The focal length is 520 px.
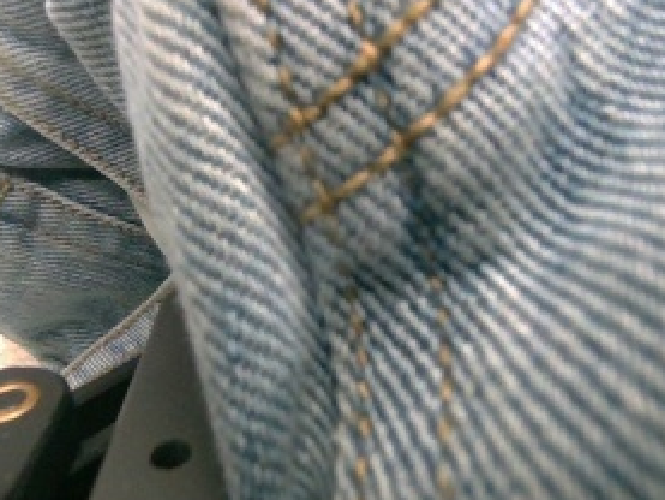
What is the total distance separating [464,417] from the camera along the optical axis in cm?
4.9

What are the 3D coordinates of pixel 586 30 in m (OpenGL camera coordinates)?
(0.026, 0.022, -0.053)

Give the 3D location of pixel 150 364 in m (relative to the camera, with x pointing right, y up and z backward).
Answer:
(-0.025, -0.016, -0.071)

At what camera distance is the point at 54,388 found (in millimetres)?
69

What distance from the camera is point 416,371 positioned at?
0.171 ft

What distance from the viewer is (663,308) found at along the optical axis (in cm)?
4.4

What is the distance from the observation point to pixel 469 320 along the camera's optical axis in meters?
0.05

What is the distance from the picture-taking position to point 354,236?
5.4 centimetres

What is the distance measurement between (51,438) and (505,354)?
0.180 feet

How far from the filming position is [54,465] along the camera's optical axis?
2.50 inches

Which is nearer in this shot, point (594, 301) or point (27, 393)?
point (594, 301)

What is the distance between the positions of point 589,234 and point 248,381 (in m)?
0.04

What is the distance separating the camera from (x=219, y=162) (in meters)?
0.05

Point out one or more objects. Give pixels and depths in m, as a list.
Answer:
- denim (474, 227): 0.053 m

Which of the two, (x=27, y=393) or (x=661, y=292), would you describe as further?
(x=27, y=393)

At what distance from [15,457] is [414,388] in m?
0.05

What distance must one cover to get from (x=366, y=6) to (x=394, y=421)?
4.0 cm
